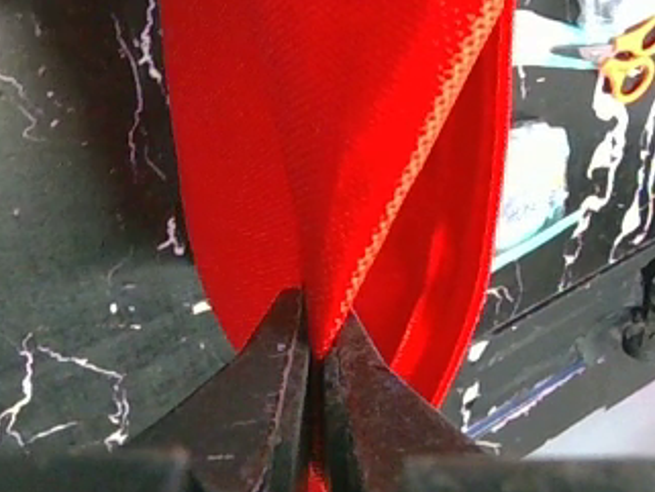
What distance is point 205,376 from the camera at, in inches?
12.4 inches
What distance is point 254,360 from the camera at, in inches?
4.2 inches
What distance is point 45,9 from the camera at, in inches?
8.3 inches
